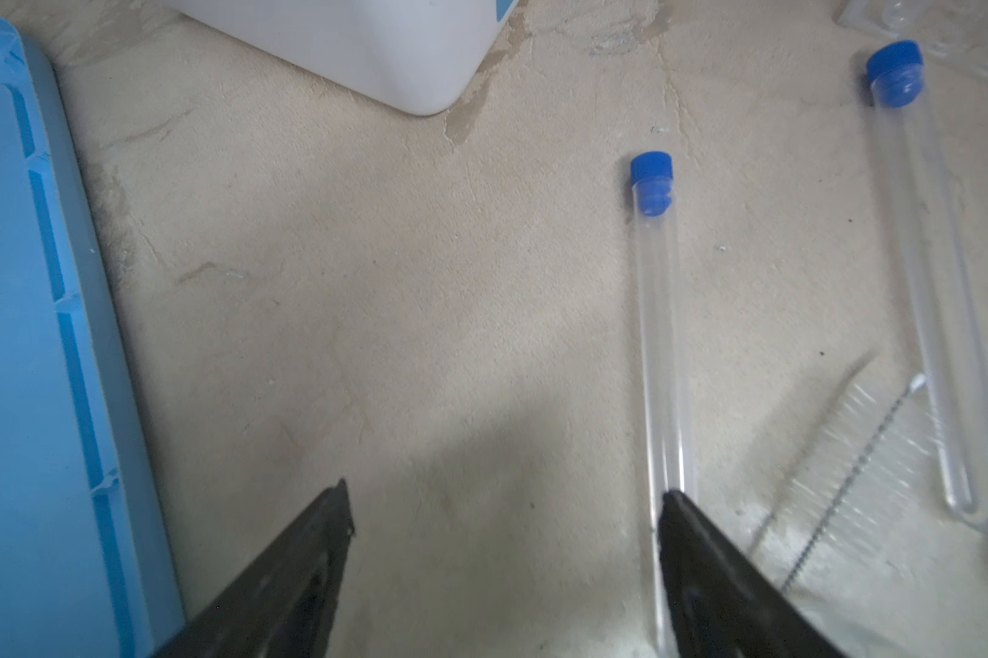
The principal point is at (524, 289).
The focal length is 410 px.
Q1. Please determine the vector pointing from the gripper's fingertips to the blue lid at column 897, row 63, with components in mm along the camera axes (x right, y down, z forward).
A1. (153, -129, 63)

